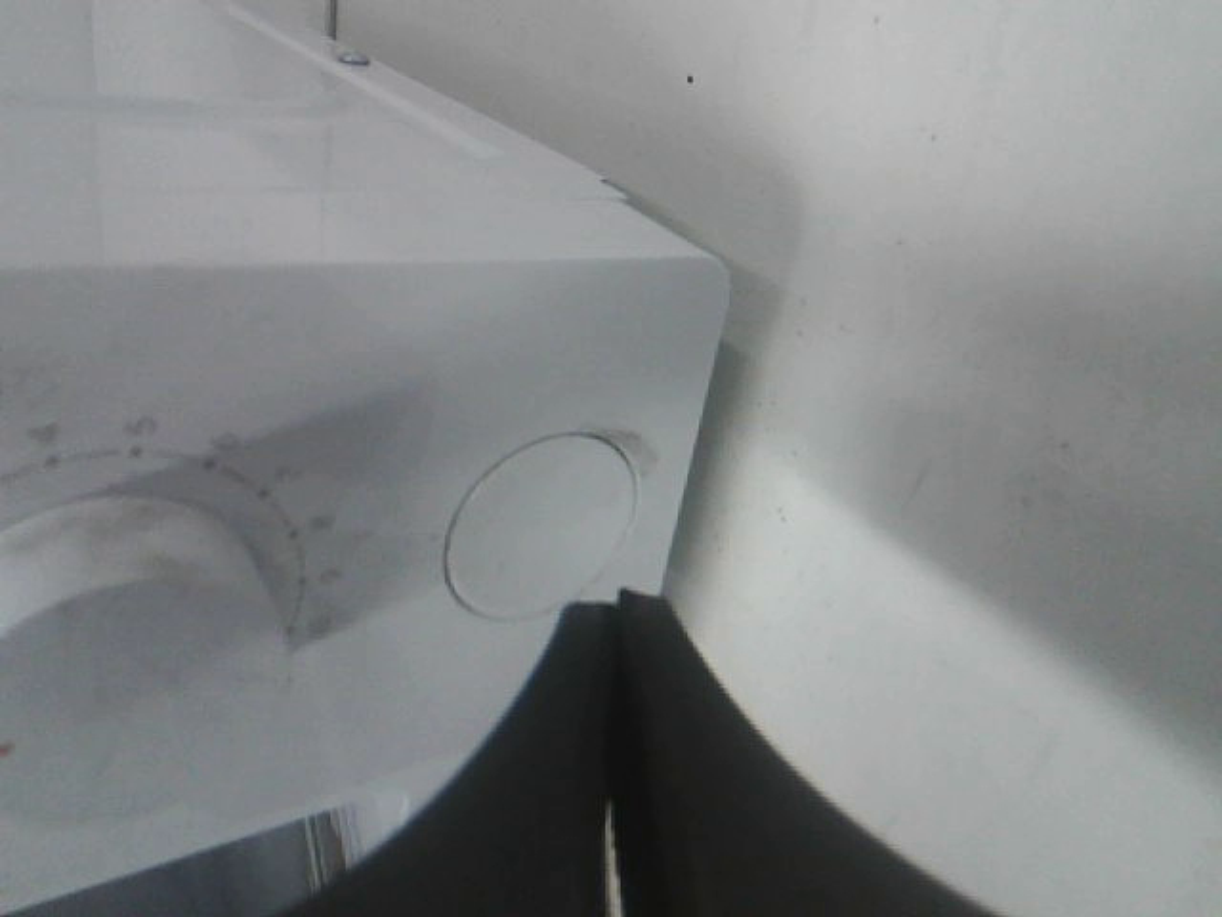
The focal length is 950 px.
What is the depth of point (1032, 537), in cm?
13.3
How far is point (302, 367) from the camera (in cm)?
12.1
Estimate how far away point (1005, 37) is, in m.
0.127
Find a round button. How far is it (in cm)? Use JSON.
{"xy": [541, 526], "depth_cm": 15.4}
